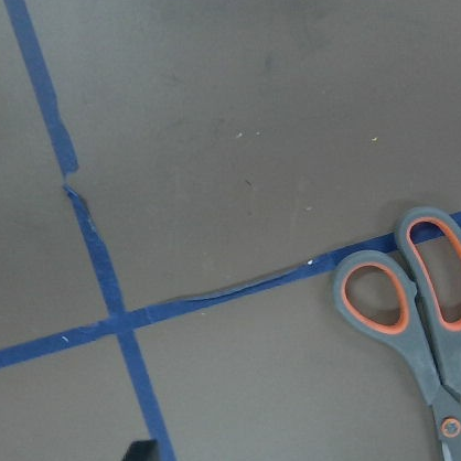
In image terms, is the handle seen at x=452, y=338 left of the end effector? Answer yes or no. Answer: no
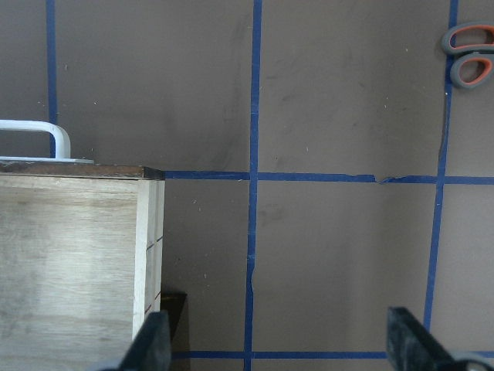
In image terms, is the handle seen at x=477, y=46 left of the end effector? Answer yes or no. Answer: no
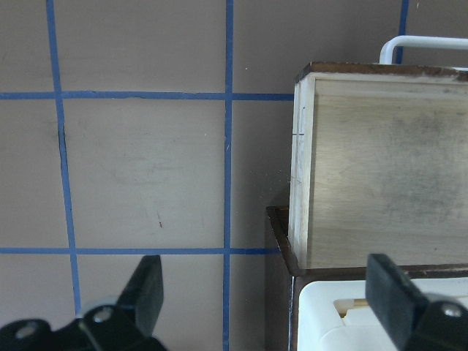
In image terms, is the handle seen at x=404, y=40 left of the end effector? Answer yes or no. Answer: no
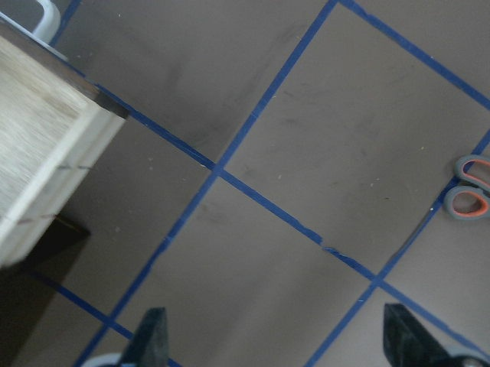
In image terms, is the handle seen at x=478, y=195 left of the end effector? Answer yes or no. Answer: no
